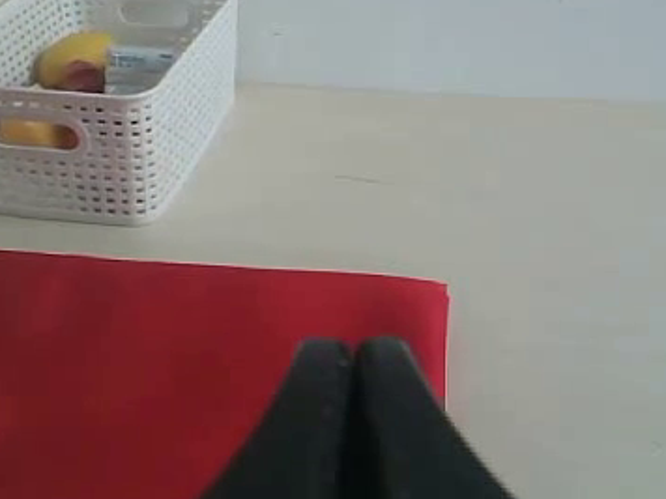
Of the spot at pixel column 146, row 417 and the spot at pixel column 419, row 434, the one nearer the lens is the spot at pixel column 419, row 434.
The estimated depth of the spot at pixel column 322, row 62 from the camera is 70 cm.
The camera sees the spot at pixel column 2, row 14 at a depth of 60 cm.
Comparing the spot at pixel column 167, row 399 with the spot at pixel column 85, row 23, the nearer to the camera is the spot at pixel column 167, row 399.
